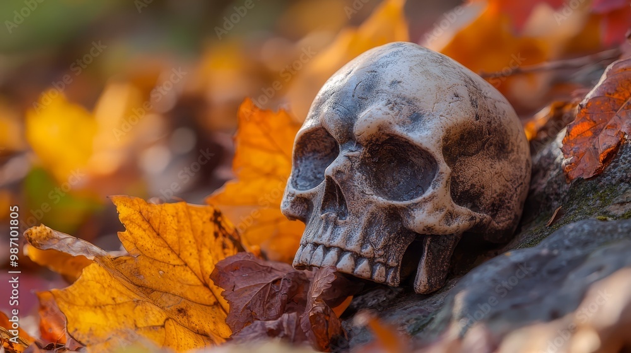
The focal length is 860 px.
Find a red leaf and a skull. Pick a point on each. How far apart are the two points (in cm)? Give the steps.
Red leaf: pixel (259, 289), depth ≈ 36.9 cm
Skull: pixel (404, 167), depth ≈ 37.6 cm
Offset across the image ≈ 8.2 cm
Depth offset = 37.6 - 36.9 = 0.7 cm
Distance = √(offset across the image² + depth offset²) = √(8.2² + 0.7²) = 8.2 cm
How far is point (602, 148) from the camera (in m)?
0.36
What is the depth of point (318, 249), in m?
0.37
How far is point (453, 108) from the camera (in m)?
0.36
